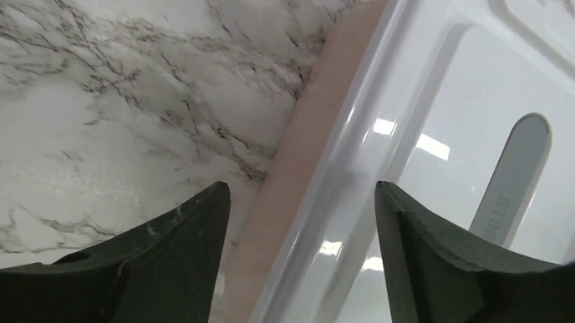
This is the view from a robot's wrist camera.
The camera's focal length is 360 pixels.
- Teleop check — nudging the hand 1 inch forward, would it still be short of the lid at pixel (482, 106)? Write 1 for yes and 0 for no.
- 1
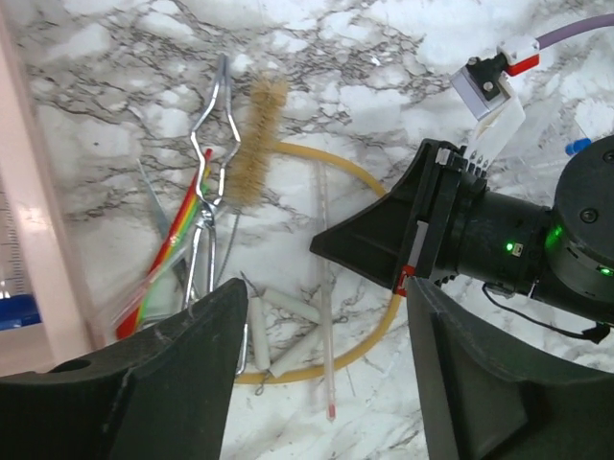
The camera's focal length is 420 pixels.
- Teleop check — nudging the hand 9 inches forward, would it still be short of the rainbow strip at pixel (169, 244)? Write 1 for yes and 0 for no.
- 0
